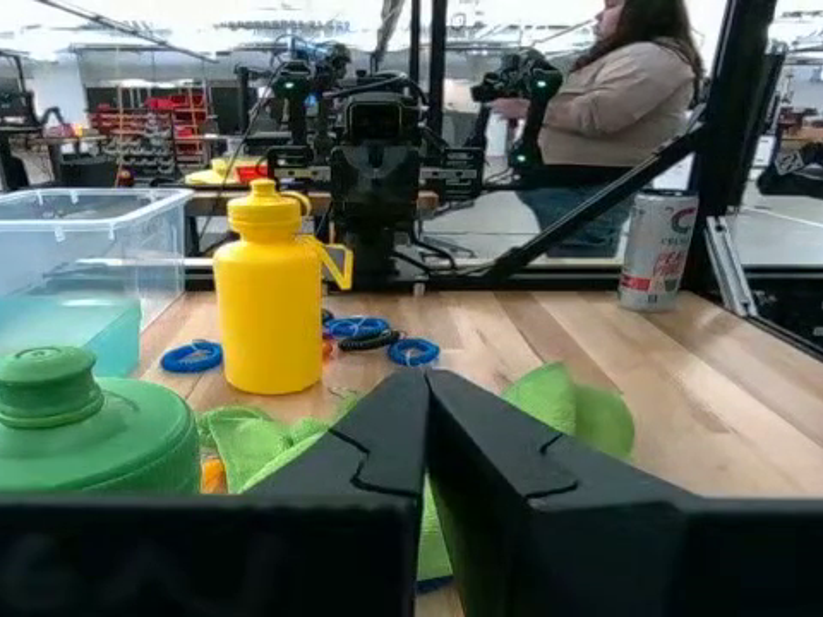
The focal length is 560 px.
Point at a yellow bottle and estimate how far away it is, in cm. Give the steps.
Pixel: (266, 268)
Edges: (249, 392), (302, 196)
Apparent size = sqrt((302 - 249)^2 + (392 - 196)^2) = 203 px
Physical size ≈ 16.5 cm
Distance from the camera = focal length * physical size / apparent size = 560 * 16.5 / 203 = 45.5 cm
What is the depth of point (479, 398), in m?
0.095
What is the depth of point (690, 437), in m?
0.398
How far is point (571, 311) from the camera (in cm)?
62.2
